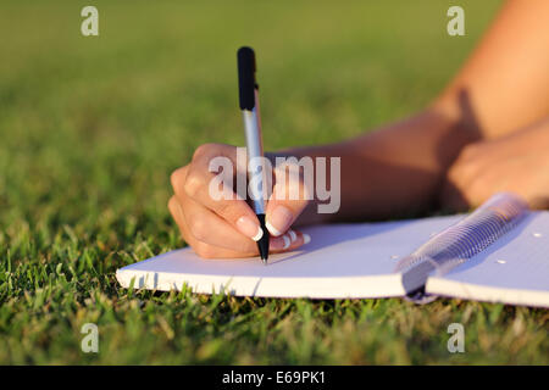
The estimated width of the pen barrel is 10 mm.
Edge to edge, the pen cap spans 10 mm.
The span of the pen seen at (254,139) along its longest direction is 141 mm.
